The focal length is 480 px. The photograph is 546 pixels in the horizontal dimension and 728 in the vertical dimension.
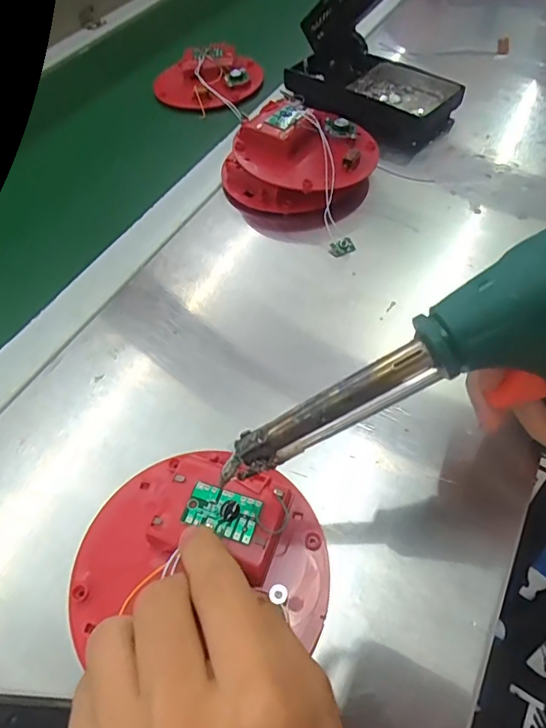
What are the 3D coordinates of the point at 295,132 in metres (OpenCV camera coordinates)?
(0.019, -0.189, 0.396)

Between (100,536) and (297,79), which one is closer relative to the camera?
(100,536)

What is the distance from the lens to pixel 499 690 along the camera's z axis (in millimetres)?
318

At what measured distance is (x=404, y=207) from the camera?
39.9cm

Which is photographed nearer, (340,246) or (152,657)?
(152,657)

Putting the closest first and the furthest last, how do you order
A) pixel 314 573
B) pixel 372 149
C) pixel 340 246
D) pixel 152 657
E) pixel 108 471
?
pixel 152 657, pixel 314 573, pixel 108 471, pixel 340 246, pixel 372 149

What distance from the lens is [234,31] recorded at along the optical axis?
1027mm

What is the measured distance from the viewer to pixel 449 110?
473 millimetres

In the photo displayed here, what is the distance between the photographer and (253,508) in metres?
0.233

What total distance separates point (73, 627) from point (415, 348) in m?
0.198

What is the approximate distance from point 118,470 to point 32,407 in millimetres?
79

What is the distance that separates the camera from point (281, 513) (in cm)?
23.2

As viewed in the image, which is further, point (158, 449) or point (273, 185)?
point (273, 185)

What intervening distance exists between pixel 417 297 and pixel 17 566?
1.212 ft

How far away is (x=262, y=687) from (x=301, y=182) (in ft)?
1.134

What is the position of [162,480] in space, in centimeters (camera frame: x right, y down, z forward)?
(-6.0, 6.3, 26.3)

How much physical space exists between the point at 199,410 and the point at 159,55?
1092mm

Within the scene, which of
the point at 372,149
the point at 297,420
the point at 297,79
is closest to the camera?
the point at 297,420

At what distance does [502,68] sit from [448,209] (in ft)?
1.017

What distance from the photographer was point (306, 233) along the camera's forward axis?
413 millimetres

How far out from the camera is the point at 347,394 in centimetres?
18.5

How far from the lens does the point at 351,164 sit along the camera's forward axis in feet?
1.307

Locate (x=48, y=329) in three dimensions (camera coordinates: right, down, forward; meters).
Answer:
(-0.160, -0.025, 0.347)
